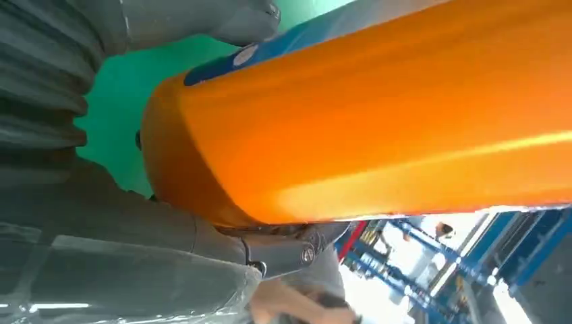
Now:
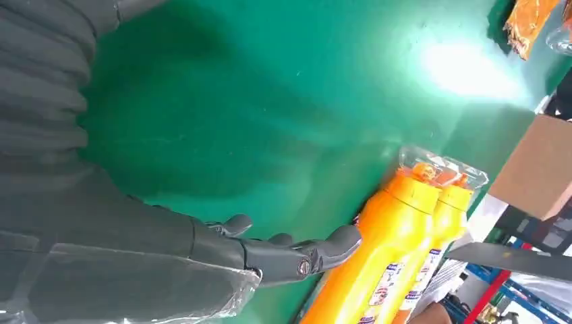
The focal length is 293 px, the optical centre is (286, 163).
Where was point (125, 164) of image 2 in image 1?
out of view
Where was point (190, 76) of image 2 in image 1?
out of view
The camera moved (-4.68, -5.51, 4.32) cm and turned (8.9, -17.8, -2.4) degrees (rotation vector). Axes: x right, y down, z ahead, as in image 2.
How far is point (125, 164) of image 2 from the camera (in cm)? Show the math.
Match in image 1: out of view, so can't triangulate
Depth by eye ≈ 13.3 cm
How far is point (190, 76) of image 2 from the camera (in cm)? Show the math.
Match in image 1: out of view, so can't triangulate
Depth by eye ≈ 13.2 cm
